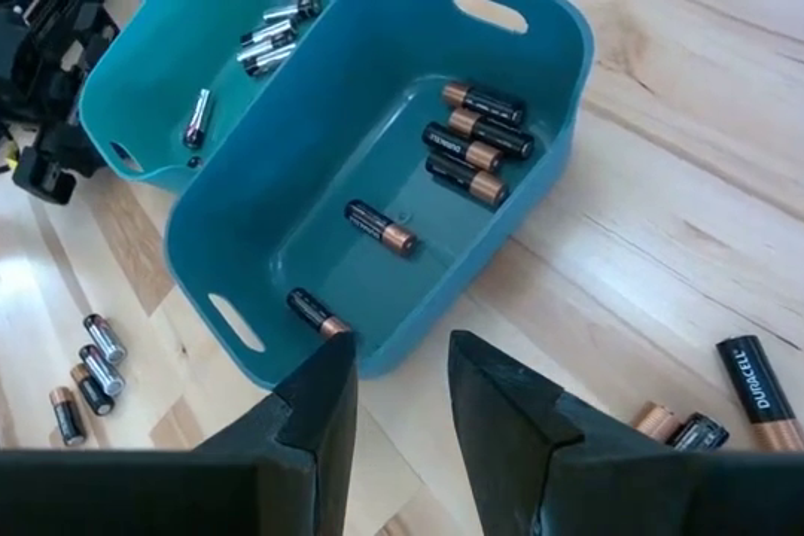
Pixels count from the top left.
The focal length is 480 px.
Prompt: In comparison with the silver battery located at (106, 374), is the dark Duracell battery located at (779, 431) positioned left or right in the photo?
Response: right

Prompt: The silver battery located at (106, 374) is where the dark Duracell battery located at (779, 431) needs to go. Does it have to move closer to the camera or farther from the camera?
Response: farther

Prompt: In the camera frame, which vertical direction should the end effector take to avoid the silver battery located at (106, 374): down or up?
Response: up

